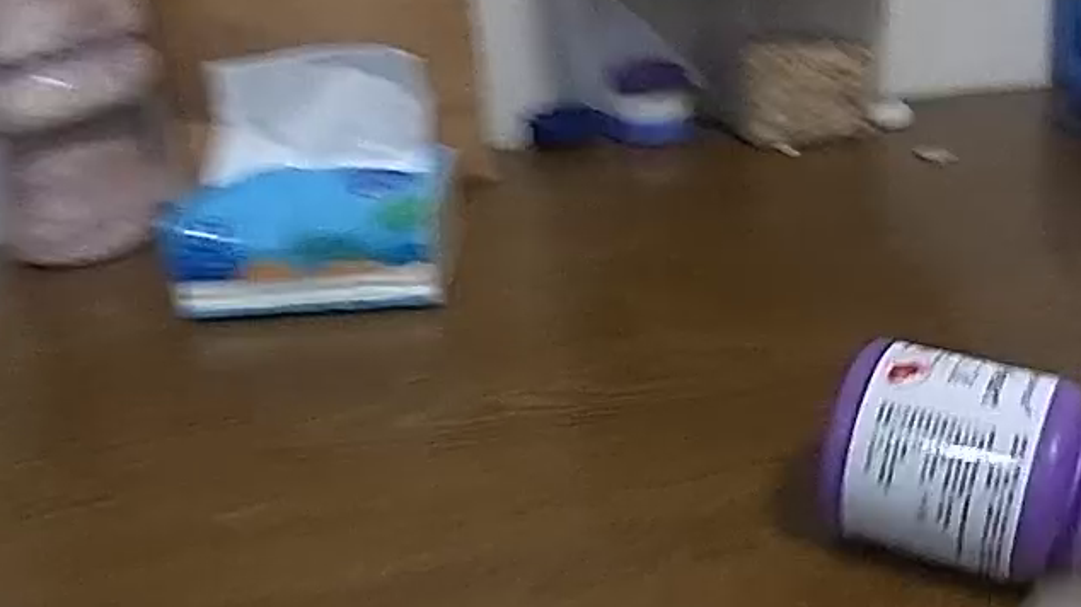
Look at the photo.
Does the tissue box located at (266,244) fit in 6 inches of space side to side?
Yes.
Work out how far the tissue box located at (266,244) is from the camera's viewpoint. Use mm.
~491 millimetres.
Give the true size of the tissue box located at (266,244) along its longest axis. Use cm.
~14.5 centimetres.
